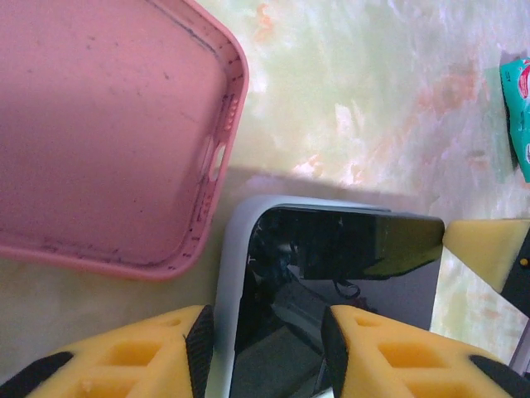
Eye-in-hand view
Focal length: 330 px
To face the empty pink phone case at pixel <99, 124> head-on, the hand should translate 4.2 cm left and 5.0 cm up.
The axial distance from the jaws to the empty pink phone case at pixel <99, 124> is 0.8 cm.
